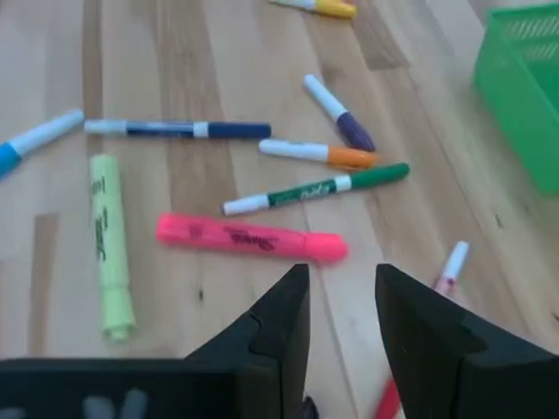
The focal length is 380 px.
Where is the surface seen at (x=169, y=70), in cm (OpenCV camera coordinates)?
(-9.1, -11.6, 32.0)

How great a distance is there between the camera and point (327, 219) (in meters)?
0.264

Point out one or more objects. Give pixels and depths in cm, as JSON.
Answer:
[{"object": "green-capped pen", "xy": [317, 190], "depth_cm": 26.3}, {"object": "pink highlighter", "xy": [249, 238], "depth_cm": 24.0}]

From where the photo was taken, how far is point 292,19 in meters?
0.352

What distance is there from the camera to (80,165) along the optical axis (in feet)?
0.915

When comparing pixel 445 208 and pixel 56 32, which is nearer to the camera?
pixel 445 208

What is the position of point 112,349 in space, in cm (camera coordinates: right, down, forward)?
(-9.7, 8.2, 22.6)

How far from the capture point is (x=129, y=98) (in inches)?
12.08

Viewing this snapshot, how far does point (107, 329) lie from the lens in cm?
21.7

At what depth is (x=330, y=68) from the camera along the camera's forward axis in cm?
32.6

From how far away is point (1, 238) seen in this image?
0.835 ft

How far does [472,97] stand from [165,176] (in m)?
0.262

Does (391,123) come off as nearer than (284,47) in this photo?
Yes

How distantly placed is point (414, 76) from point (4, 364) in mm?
348

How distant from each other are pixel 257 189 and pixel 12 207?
0.539 ft

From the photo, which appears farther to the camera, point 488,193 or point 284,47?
point 284,47

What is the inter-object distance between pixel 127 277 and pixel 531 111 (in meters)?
0.297

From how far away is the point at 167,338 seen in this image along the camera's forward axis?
0.750 ft
